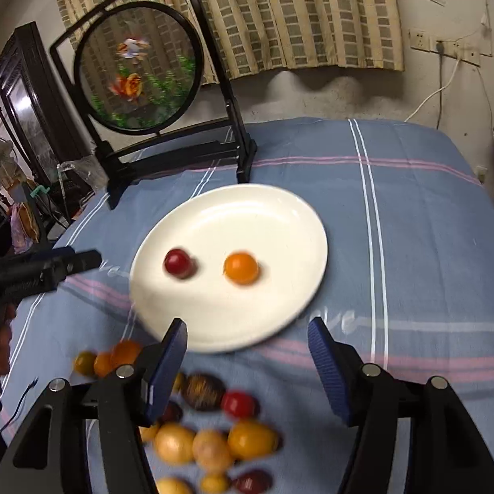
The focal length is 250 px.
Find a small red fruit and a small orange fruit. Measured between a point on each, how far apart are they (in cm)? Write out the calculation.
Small red fruit: pixel (179, 264), depth ≈ 29.4 cm
Small orange fruit: pixel (241, 266), depth ≈ 26.8 cm
Gap across the image ≈ 7.8 cm
Depth gap = 29.4 − 26.8 = 2.6 cm
Total distance = √(gap across the image² + depth gap²) = √(7.8² + 2.6²) = 8.2 cm
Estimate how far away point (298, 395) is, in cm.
19.9
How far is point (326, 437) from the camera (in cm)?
16.7
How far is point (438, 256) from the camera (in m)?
0.231
